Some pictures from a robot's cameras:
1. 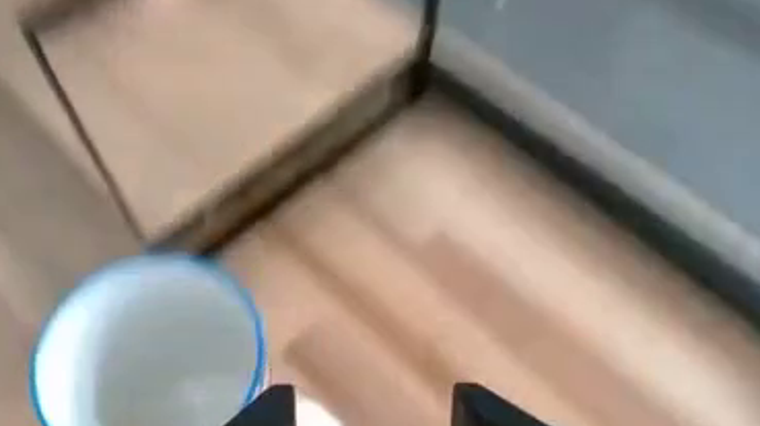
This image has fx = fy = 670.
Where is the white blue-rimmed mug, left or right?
left
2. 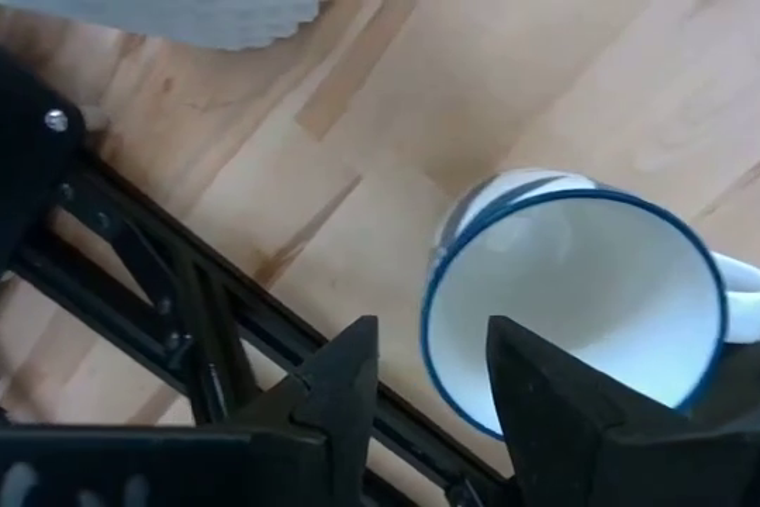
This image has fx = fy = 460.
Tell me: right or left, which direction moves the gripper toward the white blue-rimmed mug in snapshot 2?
right
